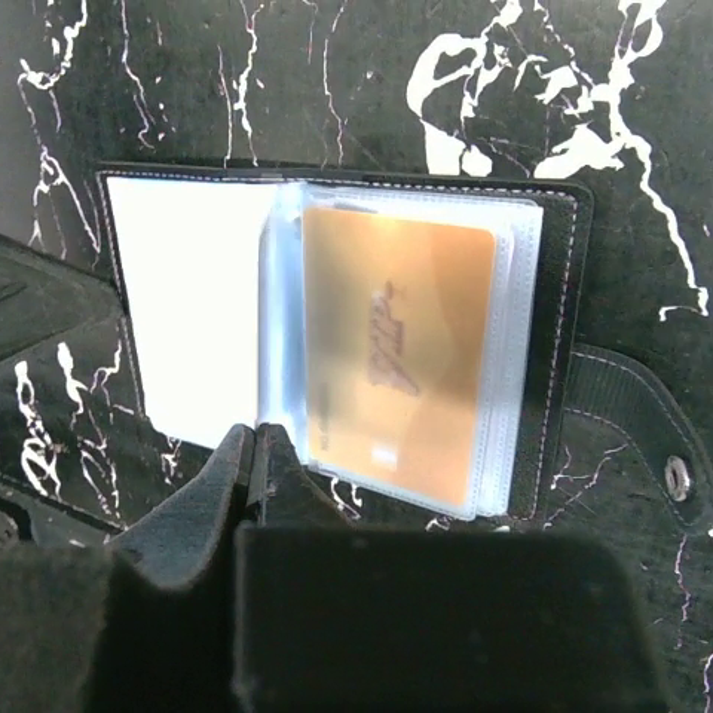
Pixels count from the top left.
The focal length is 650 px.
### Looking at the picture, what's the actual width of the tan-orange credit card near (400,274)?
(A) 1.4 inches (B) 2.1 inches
B

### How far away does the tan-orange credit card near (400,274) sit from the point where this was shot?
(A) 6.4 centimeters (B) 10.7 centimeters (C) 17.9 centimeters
C

